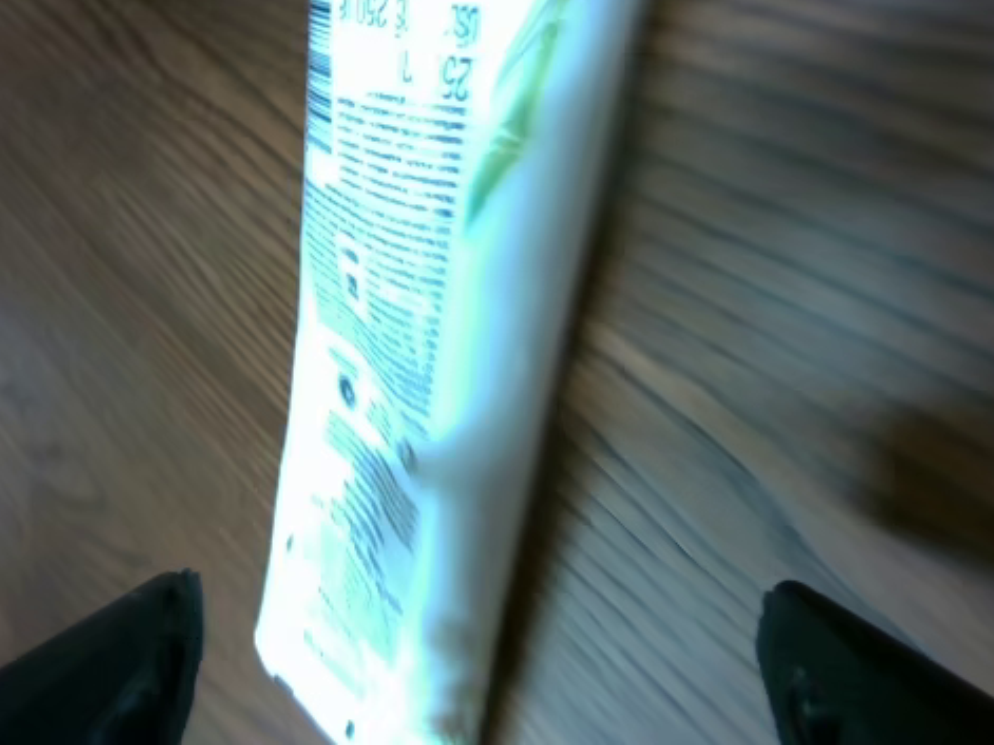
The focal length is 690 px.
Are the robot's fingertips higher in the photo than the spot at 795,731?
yes
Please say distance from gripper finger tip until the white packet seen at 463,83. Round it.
7 cm
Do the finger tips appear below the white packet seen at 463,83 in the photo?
yes
